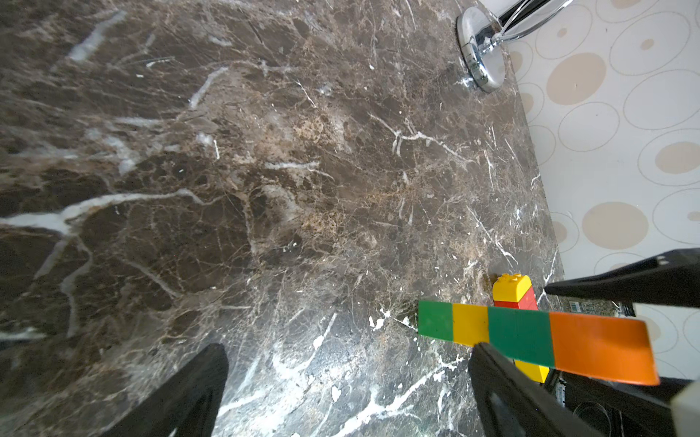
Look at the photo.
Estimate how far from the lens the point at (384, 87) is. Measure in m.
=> 0.282 meters
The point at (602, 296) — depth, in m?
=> 0.163 meters
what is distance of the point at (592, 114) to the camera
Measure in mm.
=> 572 millimeters
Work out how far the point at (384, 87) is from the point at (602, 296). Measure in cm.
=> 25.9 centimeters
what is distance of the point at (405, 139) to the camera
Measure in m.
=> 0.290 meters
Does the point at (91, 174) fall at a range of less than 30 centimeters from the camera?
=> yes
